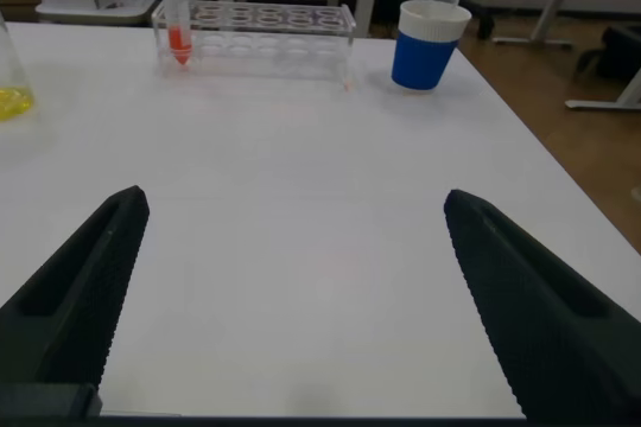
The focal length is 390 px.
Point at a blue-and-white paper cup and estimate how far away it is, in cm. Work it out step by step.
Pixel: (435, 37)
Edge pixels: (397, 41), (453, 49)
Size in the image = sqrt((453 - 397)**2 + (49 - 41)**2) = 57 px
Actual size ~ 6.5 cm
Depth = focal length * actual size / size in the image = 390 * 6.5 / 57 = 44.5 cm
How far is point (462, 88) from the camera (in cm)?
50.4
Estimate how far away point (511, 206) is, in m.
0.342
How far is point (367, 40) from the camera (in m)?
0.611
